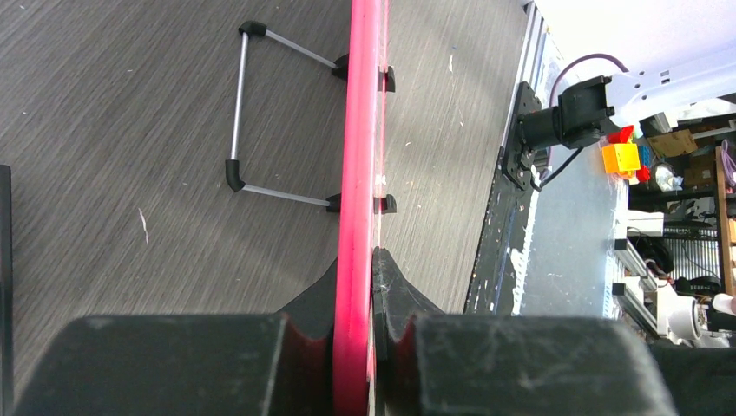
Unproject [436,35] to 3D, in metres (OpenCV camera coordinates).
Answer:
(0.096, -0.243, 0.520)

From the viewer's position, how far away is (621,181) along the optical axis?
3.287 feet

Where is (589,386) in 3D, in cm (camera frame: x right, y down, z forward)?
(1.8, 1.4, 3.0)

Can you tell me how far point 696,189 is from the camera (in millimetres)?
3055

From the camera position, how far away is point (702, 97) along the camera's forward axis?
44.7 centimetres

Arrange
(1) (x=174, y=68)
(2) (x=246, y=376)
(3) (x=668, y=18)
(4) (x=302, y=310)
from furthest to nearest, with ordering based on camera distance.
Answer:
(3) (x=668, y=18) → (1) (x=174, y=68) → (4) (x=302, y=310) → (2) (x=246, y=376)

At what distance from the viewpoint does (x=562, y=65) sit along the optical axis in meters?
0.82

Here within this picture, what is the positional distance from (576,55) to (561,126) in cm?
37.3

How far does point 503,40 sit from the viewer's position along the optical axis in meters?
0.65

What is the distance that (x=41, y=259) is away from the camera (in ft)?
0.74

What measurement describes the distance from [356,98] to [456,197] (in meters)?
0.44

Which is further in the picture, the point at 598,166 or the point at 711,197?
the point at 711,197

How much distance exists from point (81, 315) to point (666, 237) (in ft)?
14.04

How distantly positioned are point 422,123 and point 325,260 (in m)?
0.23

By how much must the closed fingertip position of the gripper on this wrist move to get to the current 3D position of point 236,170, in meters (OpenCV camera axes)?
(-0.106, -0.051, 0.160)

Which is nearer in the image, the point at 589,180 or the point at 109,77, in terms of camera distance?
the point at 109,77

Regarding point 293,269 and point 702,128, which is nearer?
point 293,269

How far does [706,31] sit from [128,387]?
1.01m

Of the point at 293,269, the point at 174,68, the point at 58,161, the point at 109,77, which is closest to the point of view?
the point at 58,161

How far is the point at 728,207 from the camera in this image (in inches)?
95.90

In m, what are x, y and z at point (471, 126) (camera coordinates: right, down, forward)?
(0.154, -0.125, 0.554)

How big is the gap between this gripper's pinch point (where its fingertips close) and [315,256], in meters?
0.21

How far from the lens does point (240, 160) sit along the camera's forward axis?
317 millimetres

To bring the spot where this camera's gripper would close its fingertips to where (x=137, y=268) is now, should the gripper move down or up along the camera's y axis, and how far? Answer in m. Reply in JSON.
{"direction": "down", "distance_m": 0.022}

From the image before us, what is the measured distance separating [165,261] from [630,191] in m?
3.66

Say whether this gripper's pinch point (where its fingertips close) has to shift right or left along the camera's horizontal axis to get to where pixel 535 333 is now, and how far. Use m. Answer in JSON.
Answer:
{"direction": "right", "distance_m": 0.017}

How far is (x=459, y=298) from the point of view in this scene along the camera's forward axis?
0.49 metres
